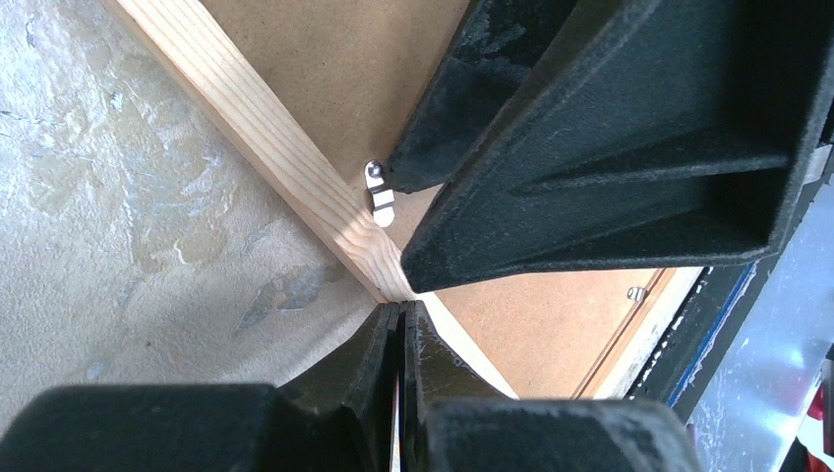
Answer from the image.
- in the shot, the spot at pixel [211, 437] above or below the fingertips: below
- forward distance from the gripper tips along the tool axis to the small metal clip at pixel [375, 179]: 3 cm
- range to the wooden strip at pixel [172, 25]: 9 cm
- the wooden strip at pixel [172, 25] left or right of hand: left
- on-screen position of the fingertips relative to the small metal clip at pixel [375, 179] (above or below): below
